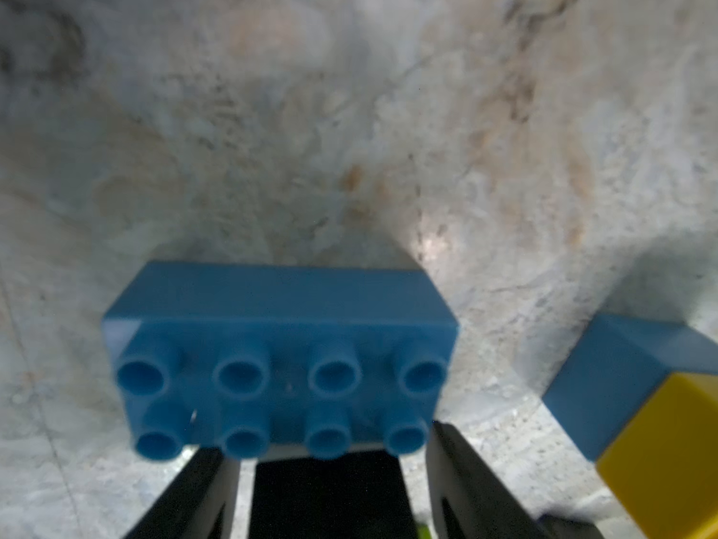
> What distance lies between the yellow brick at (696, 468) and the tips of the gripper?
approx 8.1 cm
